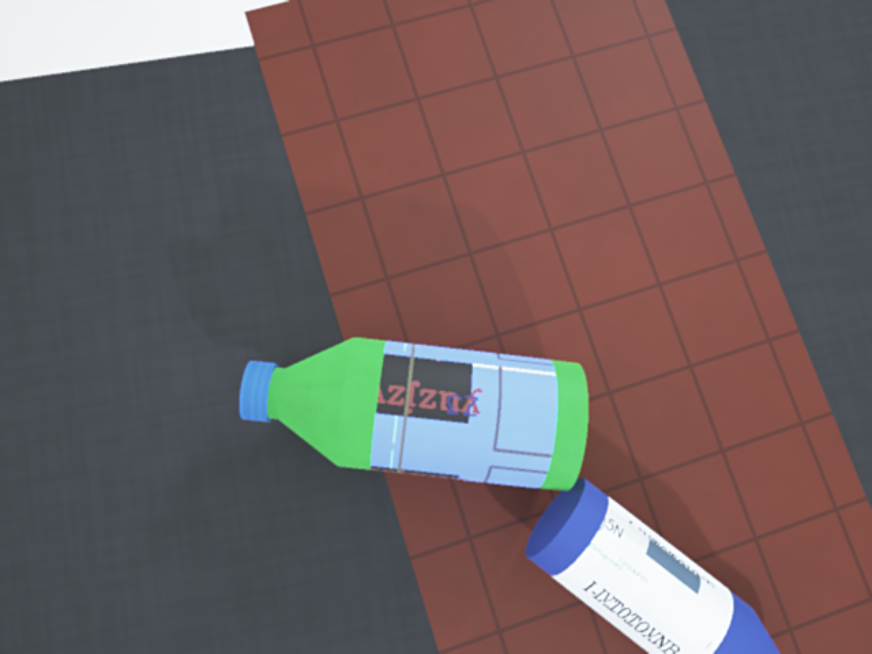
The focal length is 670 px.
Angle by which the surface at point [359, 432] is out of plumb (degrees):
62 deg
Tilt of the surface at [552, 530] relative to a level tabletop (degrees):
89 deg
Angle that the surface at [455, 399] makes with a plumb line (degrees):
82 deg
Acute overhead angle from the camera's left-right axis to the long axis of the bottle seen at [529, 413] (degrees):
6 deg
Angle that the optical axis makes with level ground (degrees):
80 deg
